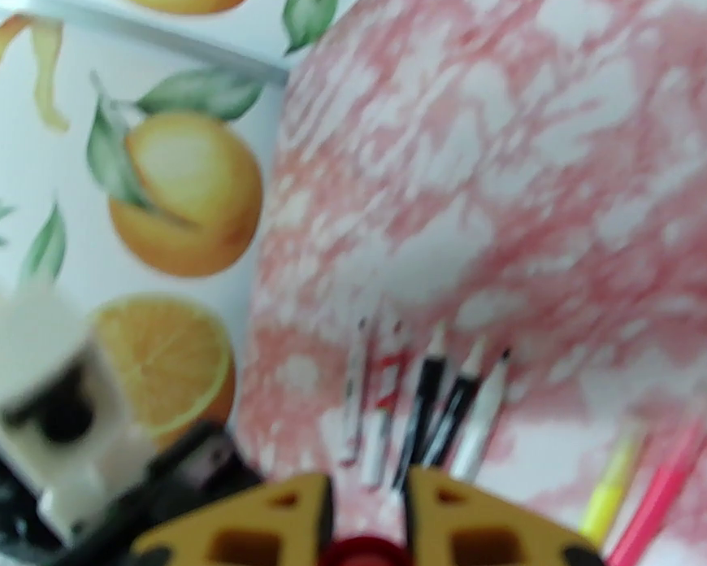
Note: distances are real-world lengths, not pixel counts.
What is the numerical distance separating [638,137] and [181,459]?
0.887 feet

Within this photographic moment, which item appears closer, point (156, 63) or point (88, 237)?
point (88, 237)

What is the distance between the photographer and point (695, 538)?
0.610 feet

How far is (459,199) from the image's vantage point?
0.396 meters

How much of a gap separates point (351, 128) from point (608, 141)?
359mm

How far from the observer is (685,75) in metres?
0.231

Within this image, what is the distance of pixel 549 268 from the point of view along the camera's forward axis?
306mm

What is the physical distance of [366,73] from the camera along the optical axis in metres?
0.582

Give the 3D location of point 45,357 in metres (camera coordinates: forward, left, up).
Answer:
(0.112, 0.073, -0.019)

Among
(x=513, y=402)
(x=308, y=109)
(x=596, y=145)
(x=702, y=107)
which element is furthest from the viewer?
(x=308, y=109)

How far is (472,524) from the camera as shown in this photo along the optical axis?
0.071m

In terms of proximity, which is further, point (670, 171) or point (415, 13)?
point (415, 13)

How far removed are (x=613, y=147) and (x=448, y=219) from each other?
0.499 feet

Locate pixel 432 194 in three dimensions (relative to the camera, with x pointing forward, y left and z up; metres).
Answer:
(0.429, -0.063, 0.070)

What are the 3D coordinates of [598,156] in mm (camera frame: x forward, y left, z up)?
(283, -141, 70)

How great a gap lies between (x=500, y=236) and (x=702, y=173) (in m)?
0.151

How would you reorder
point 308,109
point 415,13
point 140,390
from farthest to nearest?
1. point 140,390
2. point 308,109
3. point 415,13

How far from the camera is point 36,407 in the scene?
11.1 centimetres

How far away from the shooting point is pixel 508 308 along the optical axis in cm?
33.3

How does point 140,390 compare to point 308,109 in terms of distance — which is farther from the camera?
point 140,390

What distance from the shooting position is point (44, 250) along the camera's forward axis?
72.2 cm

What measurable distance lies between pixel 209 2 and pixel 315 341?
552mm

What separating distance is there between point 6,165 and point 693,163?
859mm
